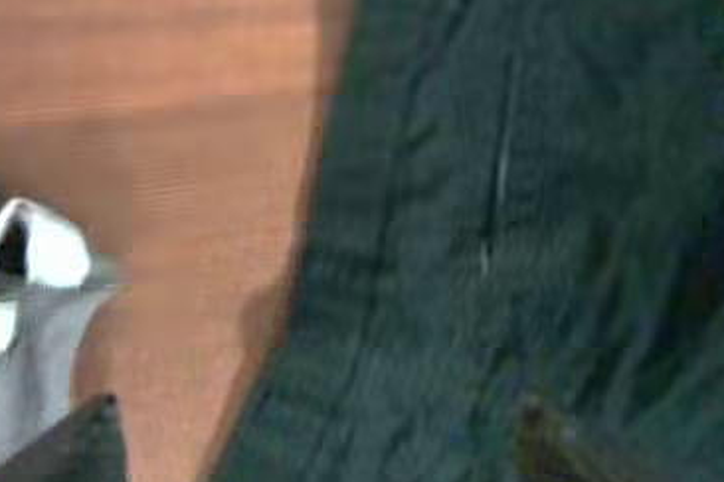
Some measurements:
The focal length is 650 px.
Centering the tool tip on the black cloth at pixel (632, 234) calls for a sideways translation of eighteen centimetres to the right.
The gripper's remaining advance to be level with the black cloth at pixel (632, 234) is twenty-five centimetres.
